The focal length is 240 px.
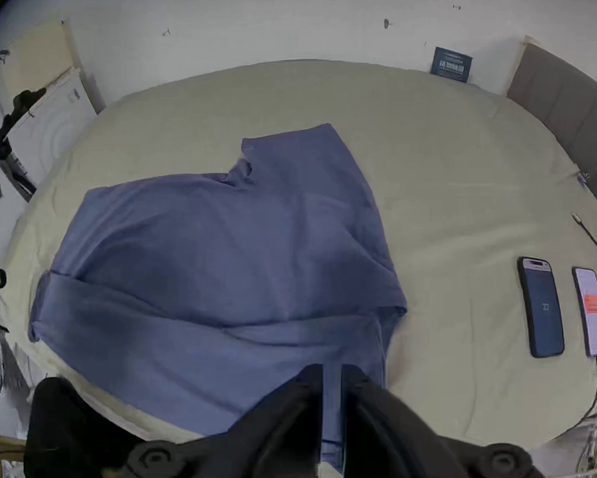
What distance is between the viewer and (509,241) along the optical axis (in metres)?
0.26

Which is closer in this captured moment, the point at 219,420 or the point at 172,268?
the point at 219,420

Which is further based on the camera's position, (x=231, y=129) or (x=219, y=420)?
(x=231, y=129)

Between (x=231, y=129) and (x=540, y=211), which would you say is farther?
(x=231, y=129)

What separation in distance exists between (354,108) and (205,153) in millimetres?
329

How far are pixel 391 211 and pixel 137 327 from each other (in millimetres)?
364

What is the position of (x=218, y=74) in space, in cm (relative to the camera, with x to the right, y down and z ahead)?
(-35.8, -68.9, 82.0)

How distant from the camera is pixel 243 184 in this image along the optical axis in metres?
0.34

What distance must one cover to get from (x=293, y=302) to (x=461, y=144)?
44.8 centimetres

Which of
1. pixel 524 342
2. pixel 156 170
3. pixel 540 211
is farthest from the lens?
pixel 156 170

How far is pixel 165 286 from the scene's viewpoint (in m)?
0.28

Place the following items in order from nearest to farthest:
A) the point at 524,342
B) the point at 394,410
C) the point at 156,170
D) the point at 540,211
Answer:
the point at 394,410, the point at 524,342, the point at 540,211, the point at 156,170

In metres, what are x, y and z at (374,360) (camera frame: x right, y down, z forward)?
(0.071, 0.117, 0.199)

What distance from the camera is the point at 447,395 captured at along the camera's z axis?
173 mm

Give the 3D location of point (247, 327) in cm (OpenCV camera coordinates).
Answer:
(-5.7, 9.4, 23.9)

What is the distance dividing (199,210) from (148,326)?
170mm

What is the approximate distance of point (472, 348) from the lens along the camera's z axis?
19.4 centimetres

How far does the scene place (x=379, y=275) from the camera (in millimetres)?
246

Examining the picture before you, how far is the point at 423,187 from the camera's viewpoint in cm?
32.2

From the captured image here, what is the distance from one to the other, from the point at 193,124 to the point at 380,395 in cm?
62.6

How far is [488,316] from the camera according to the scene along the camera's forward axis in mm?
209

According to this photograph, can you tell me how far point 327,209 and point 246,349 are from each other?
19.0 cm

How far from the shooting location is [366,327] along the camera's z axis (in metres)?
0.22
